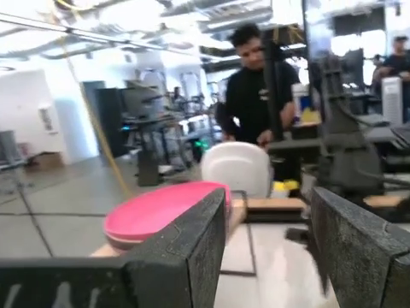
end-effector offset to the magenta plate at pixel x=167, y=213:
left 14.2 centimetres, down 19.3 centimetres and forward 30.9 centimetres
